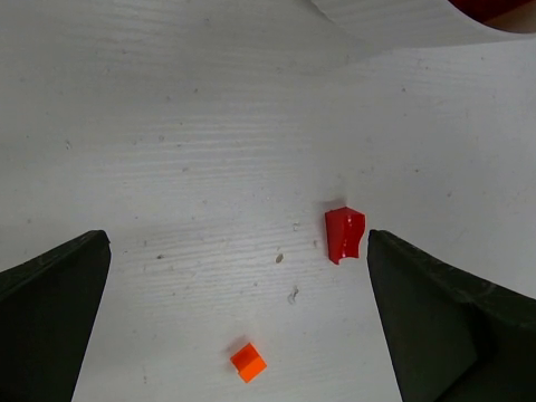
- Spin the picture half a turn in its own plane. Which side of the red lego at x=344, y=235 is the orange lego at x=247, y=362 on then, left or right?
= right
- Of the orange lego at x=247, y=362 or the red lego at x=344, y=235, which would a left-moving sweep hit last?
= the orange lego
